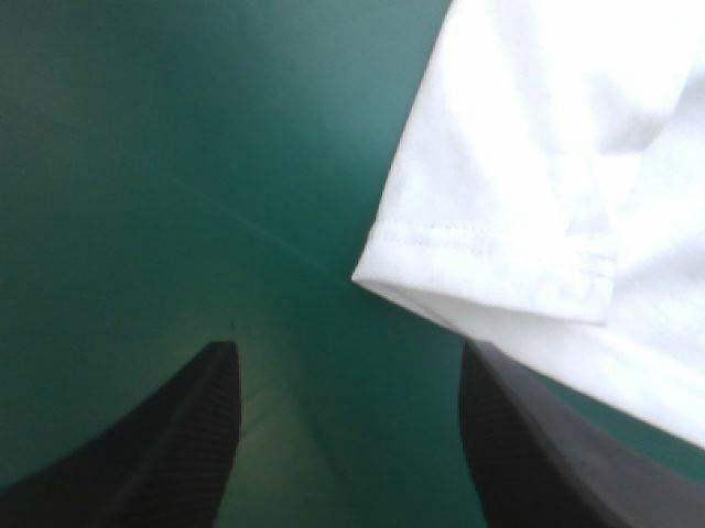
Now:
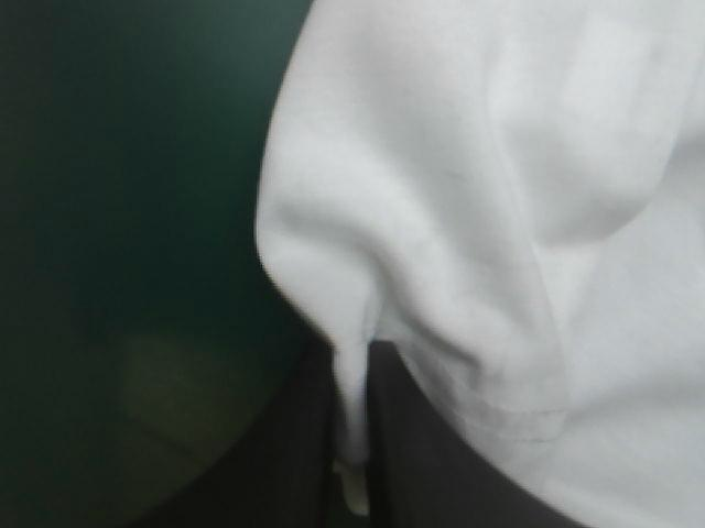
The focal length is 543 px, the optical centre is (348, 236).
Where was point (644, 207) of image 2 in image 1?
[667, 127]
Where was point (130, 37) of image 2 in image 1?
[342, 15]
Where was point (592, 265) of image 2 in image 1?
[630, 167]
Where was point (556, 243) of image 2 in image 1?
[606, 150]
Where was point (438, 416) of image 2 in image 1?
on the gripper
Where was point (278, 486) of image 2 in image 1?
on the gripper
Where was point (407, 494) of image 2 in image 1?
on the gripper
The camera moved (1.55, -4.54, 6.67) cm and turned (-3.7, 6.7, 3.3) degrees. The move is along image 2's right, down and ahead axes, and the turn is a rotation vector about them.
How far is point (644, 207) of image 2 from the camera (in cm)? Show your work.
Same point in image 1: (667, 127)
Lens distortion: small
With the camera's turn undone = (667, 127) rotated by (3.7, -6.7, -3.3) degrees = (584, 82)
Parallax in y = 82 - 207 = -125 px
Pixels from centre = 82 - 236 = -154 px
Depth = (focal length * move down - pixels from centre * move ahead) / parallax = (543 * (-4.54) - (-154) * 6.67) / (-125) = (-2465.22 - (-1027.18)) / (-125) = -1438.04 / (-125) = 11.5 cm
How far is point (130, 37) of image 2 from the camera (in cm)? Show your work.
Same point in image 1: (342, 15)
Lens distortion: small
With the camera's turn undone = (342, 15) rotated by (3.7, -6.7, -3.3) degrees = (263, -27)
Parallax in x = 263 - 130 = 133 px
Pixels from centre = 263 - 348 = -85 px
Depth = (focal length * move right - pixels from centre * move ahead) / parallax = (543 * 1.55 - (-85) * 6.67) / 133 = (841.65 - (-566.95)) / 133 = 1408.6 / 133 = 10.6 cm
